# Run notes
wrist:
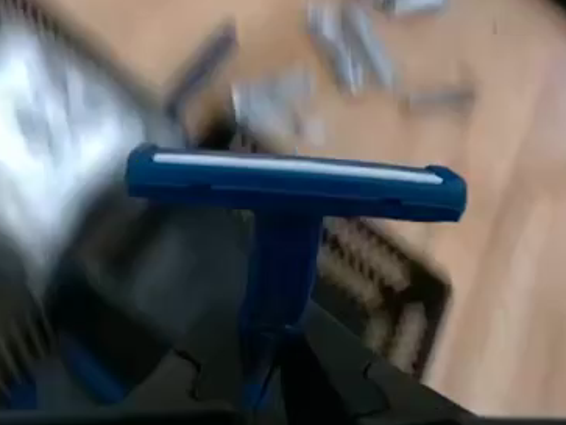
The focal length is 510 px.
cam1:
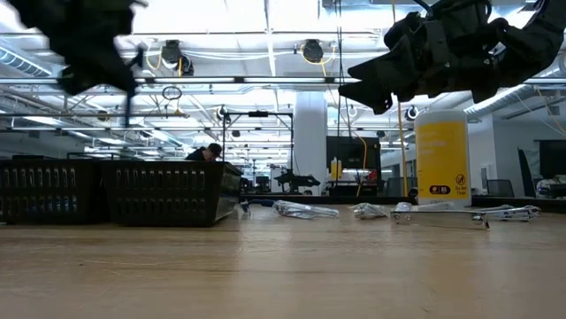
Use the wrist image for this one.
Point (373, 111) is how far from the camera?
Its depth is about 39.9cm.
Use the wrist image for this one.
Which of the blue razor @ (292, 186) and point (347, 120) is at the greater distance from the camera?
Point (347, 120), I'd say.
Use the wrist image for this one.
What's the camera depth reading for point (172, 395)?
Looks like 6.0cm.
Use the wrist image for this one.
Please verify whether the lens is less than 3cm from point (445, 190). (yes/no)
No
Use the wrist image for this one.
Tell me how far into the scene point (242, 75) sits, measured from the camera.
I'd estimate 35.2cm.
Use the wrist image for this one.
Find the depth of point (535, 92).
About 51.8cm from the camera.
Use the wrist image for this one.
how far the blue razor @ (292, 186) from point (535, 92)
About 52.3cm, straight-line.
